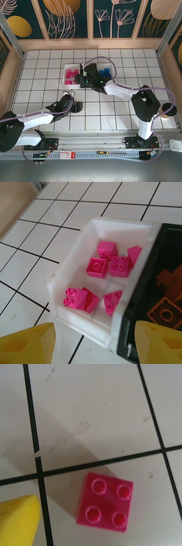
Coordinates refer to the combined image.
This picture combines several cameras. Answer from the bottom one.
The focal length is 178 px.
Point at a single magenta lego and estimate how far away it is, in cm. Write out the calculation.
Position in the image: (105, 502)
Edges: (100, 528), (110, 476)
Span in pixels = sqrt((110 - 100)^2 + (528 - 476)^2) = 53 px
Real span: about 3.1 cm
Distance = focal length * real span / span in pixels = 178 * 3.1 / 53 = 10.4 cm
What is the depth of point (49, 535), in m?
0.114
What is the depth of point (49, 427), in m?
0.133
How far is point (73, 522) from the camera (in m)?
0.120
